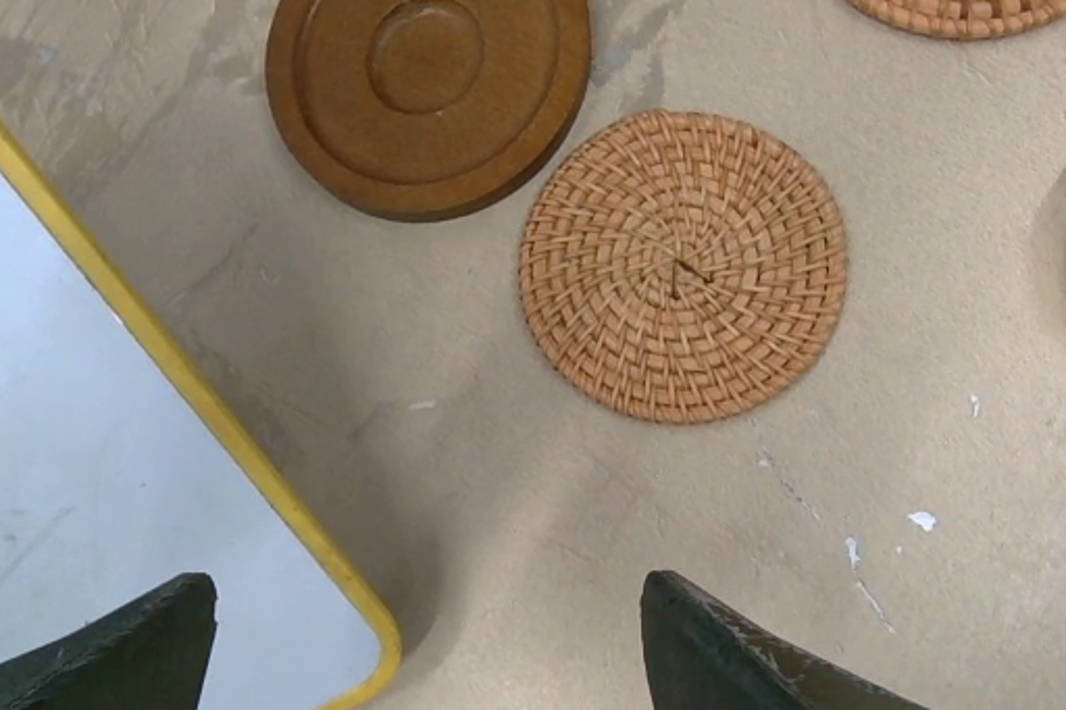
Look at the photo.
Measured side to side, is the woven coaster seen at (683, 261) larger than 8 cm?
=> Yes.
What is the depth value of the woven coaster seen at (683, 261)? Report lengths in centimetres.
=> Around 24.9 cm.
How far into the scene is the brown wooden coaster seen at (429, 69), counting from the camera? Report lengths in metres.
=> Around 0.269 m.
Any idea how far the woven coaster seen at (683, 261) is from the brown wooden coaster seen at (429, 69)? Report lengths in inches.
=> Around 4.2 in.
